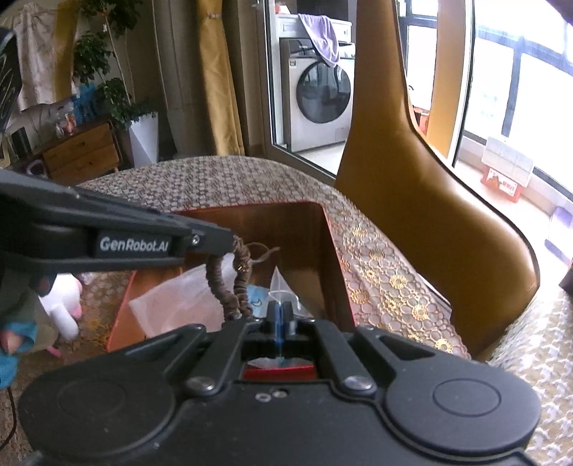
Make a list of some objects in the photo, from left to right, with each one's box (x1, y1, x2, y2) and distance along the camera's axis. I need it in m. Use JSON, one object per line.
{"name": "white plush toy", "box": [40, 274, 82, 341], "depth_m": 0.200}
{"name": "wooden drawer cabinet", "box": [43, 122, 120, 185], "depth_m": 1.273}
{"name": "brown open box", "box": [107, 202, 354, 351], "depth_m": 0.292}
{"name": "clear plastic bag", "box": [129, 254, 237, 338], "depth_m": 0.210}
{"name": "white planter", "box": [129, 114, 159, 168], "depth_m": 1.438}
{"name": "yellow curtain", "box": [197, 0, 245, 155], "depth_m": 1.351}
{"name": "white washing machine", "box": [280, 38, 355, 152], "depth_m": 1.587}
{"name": "purple towel", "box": [298, 14, 340, 68], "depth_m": 1.289}
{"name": "brown leather chair", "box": [335, 0, 540, 357], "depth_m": 0.427}

